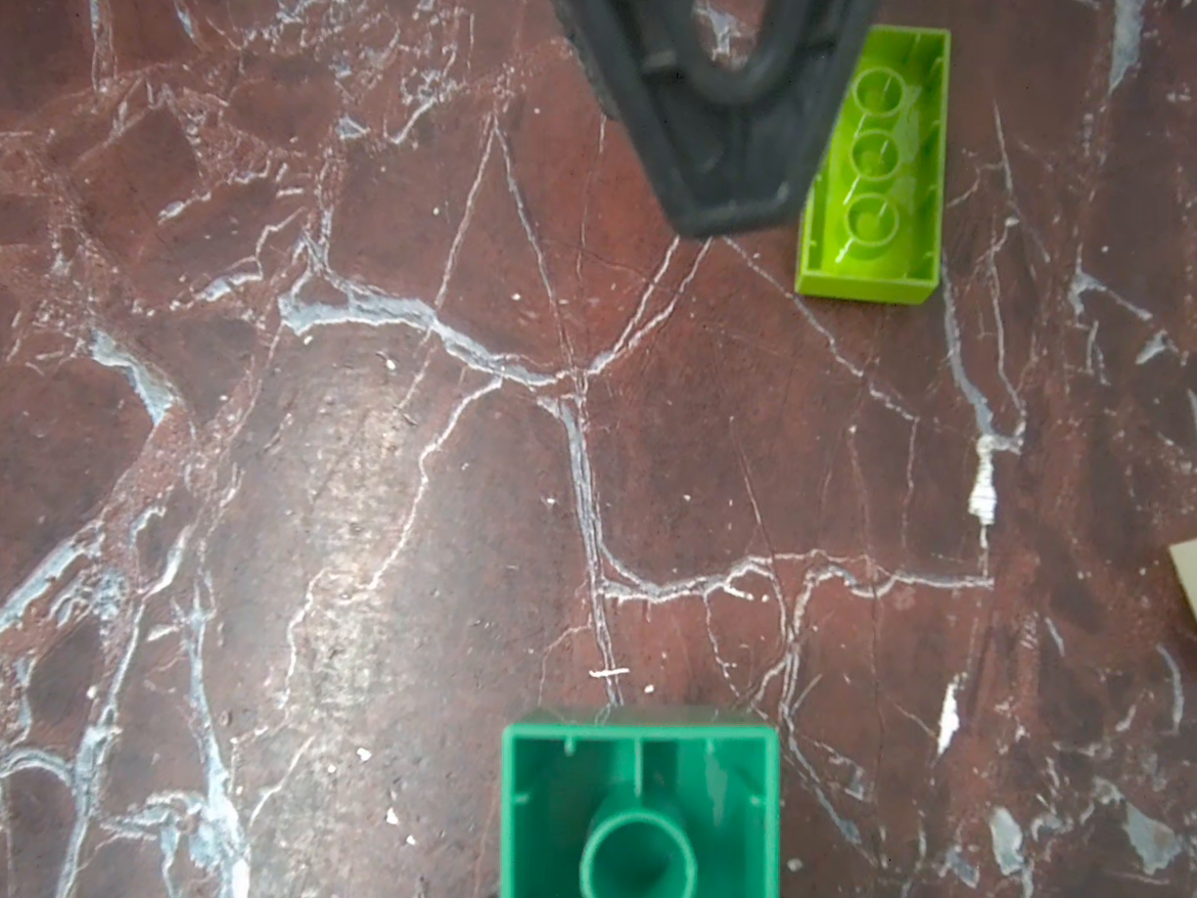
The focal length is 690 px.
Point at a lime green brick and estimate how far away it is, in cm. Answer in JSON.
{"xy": [869, 231], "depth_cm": 17.1}
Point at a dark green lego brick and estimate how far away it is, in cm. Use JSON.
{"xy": [638, 879], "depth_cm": 8.1}
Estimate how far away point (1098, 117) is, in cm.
18.2
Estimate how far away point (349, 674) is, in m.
0.167
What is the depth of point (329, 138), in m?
0.189
